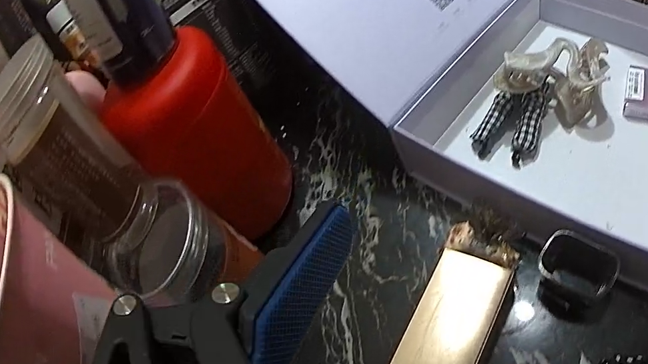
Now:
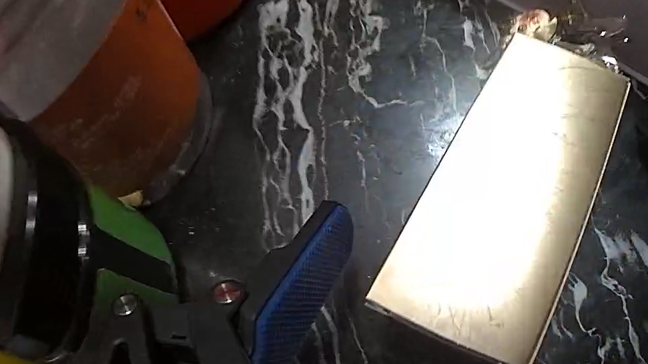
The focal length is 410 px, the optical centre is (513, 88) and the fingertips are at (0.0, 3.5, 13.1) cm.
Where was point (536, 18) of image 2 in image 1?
[460, 231]
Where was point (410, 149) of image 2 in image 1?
[402, 307]
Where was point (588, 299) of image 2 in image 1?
out of view
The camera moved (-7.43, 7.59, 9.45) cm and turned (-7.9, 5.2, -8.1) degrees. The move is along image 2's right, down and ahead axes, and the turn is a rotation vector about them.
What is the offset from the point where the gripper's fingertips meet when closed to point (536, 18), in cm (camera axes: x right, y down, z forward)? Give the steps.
Match in image 1: (460, 231)
Lens distortion: too large to triangulate
Estimated depth ≈ 15.4 cm
Right of the camera = (x - centre x) · depth / focal length = (536 - 513) · 15.4 / 410 = 0.9 cm
Down from the camera = (y - centre y) · depth / focal length = (18 - 88) · 15.4 / 410 = -2.6 cm
From the fingertips = (right, down, depth) - fingertips = (0.9, -2.6, 15.4) - (0.0, 3.5, 13.1) = (0.9, -6.1, 2.3) cm
Between the fingers? no
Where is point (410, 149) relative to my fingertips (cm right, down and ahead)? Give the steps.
Match in image 1: (402, 307)
Lens distortion: too large to triangulate
Estimated depth ≈ 15.3 cm
Right of the camera ≈ -4.0 cm
Down from the camera ≈ 2.4 cm
From the fingertips = (right, down, depth) - fingertips = (-4.0, 2.4, 15.3) - (0.0, 3.5, 13.1) = (-4.0, -1.1, 2.2) cm
Between the fingers? no
